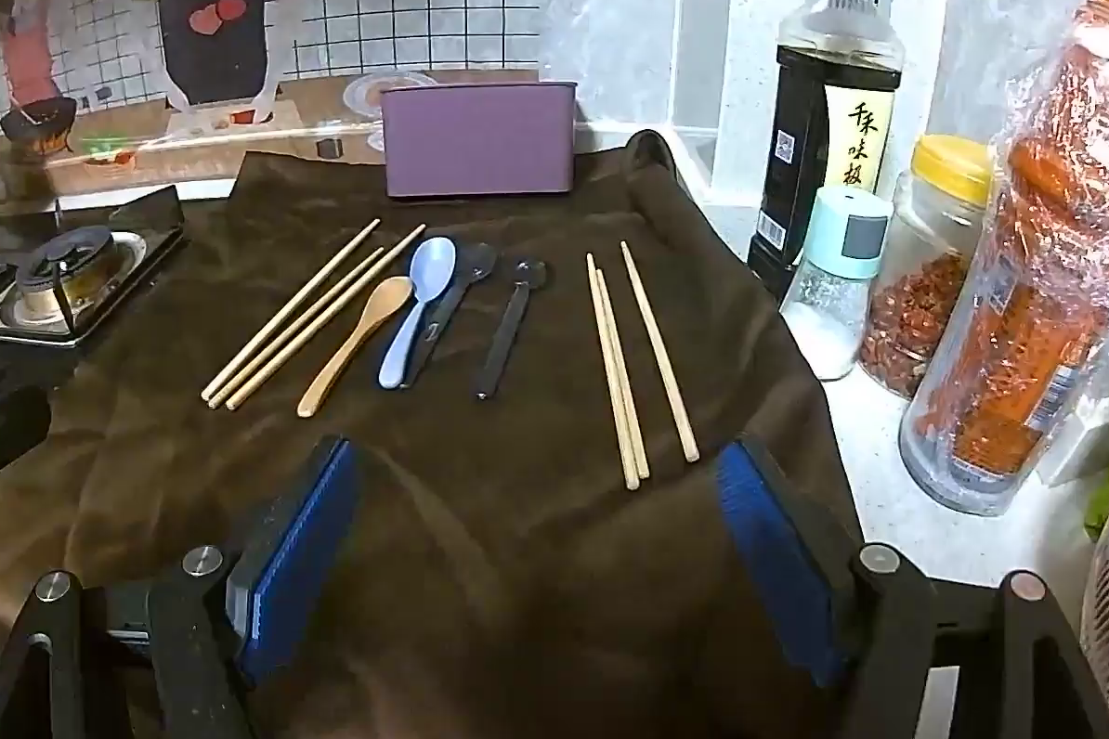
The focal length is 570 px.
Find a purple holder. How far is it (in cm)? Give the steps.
Position in the image: (452, 140)
Endpoints: (384, 142), (572, 136)
Span in pixels = √((572 − 384)² + (142 − 136)²) = 188 px
Physical span ≈ 18.0 cm
Distance = focal length × physical span / span in pixels = 570 × 18.0 / 188 = 54.6 cm
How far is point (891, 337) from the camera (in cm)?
32.6
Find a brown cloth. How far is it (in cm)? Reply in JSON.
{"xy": [541, 665], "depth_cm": 18.7}
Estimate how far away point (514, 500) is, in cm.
26.1
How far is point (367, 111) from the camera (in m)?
0.622
